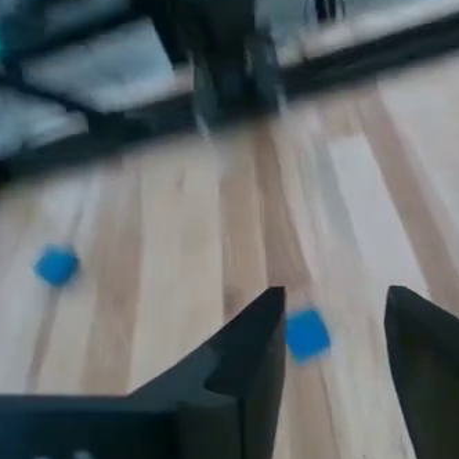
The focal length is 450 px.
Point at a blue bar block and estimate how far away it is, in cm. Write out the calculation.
Pixel: (307, 336)
Endpoints: (297, 314), (315, 356)
Size in pixels = sqrt((315 - 297)**2 + (356 - 314)**2) = 46 px
Real size ~ 3.7 cm
Depth = focal length * real size / size in pixels = 450 * 3.7 / 46 = 36.2 cm
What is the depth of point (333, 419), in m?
0.318
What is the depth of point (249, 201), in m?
0.491
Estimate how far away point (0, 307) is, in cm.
47.7
